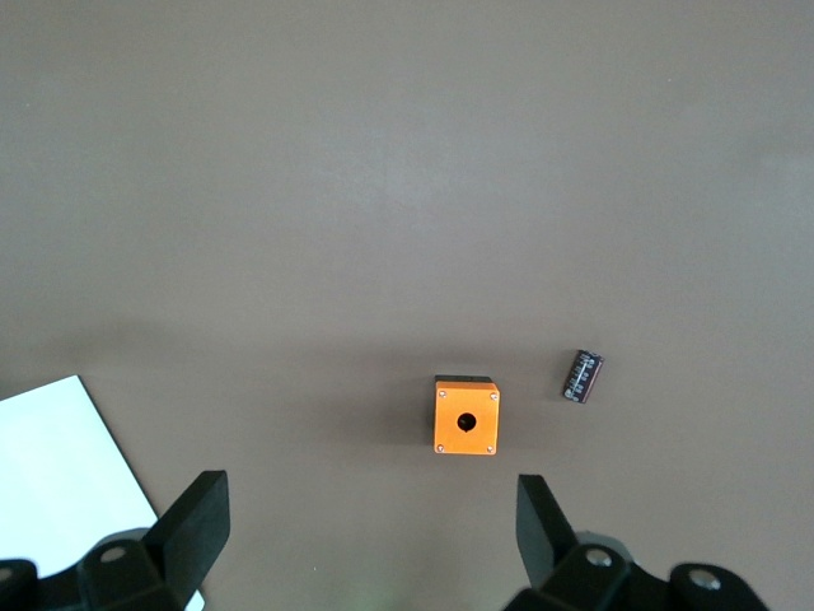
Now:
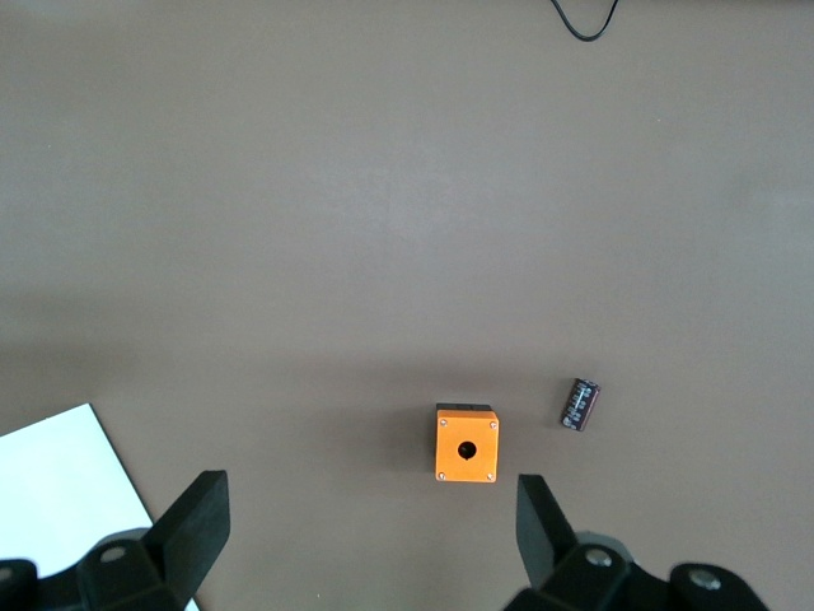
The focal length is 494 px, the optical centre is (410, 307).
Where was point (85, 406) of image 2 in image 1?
[74, 378]
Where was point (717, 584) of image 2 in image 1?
on the gripper
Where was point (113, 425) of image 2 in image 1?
[104, 397]
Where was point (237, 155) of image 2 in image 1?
[227, 116]
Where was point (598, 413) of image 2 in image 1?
[601, 384]
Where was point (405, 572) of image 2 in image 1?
[402, 545]
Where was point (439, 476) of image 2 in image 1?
[438, 448]
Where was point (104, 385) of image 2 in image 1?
[94, 356]
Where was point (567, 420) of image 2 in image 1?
[569, 392]
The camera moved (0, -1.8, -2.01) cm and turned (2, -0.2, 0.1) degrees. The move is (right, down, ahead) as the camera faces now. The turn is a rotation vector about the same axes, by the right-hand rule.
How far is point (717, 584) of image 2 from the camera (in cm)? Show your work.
In image 1: it moves with the camera, so can't triangulate
Estimated depth ≈ 9.3 cm
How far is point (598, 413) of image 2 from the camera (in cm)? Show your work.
In image 1: (601, 384)
Lens distortion: small
Without the rotation = (601, 384) rotated by (-2, 0.2, -0.1) degrees = (604, 402)
Parallax in y = 402 - 413 = -11 px
Pixels from centre = 402 - 307 = 95 px
Depth = (focal length * move down - pixels from centre * move ahead) / parallax = (494 * (-1.8) - 95 * (-2.01)) / (-11) = (-889.2 - (-190.95)) / (-11) = -698.25 / (-11) = 63.5 cm
